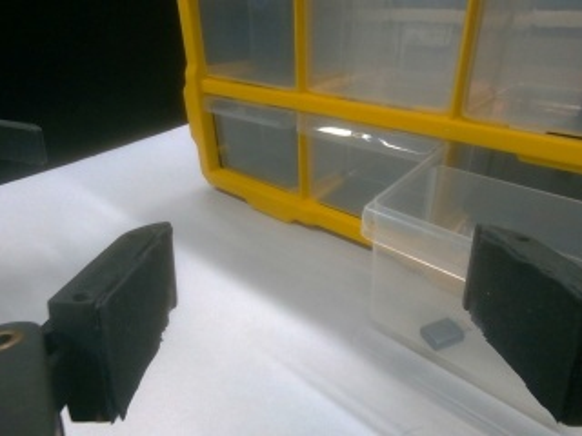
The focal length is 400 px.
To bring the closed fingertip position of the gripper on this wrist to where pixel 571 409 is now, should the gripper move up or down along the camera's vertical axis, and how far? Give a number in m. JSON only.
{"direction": "down", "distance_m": 0.027}

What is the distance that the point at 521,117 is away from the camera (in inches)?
8.71

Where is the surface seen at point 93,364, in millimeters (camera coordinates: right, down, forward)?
(-32, 24, 63)

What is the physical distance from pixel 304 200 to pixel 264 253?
0.062 meters

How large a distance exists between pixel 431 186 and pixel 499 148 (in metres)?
0.042

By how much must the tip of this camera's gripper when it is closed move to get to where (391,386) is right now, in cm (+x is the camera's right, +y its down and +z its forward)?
(5.0, 8.8, 11.1)

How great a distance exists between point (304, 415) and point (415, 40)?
9.05 inches

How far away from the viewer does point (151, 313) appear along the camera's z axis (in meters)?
0.080

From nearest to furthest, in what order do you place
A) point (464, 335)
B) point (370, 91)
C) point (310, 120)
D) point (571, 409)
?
point (571, 409), point (464, 335), point (370, 91), point (310, 120)

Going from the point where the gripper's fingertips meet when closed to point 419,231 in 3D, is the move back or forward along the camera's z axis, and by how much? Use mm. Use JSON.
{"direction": "forward", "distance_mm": 60}

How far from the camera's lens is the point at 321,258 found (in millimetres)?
325

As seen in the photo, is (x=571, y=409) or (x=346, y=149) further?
(x=346, y=149)

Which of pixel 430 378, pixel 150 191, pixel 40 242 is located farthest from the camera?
pixel 150 191

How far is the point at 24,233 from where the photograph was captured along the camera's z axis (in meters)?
0.378

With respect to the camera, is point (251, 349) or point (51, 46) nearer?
point (251, 349)

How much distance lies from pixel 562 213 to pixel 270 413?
183 mm

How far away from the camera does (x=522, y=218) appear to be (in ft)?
0.698

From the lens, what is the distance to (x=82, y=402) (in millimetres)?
65

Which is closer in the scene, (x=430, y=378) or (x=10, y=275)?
(x=430, y=378)

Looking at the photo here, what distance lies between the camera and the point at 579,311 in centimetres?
6.6

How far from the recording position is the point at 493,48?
218 mm

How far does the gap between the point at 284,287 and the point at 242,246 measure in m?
0.067

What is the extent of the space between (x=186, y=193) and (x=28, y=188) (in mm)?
202

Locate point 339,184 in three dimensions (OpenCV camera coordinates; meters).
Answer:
(0.040, -0.028, 0.333)

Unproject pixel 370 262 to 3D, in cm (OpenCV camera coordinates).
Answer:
(6.3, 3.6, 31.8)

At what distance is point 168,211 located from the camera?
15.84 inches

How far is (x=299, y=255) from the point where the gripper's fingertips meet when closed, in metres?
0.219
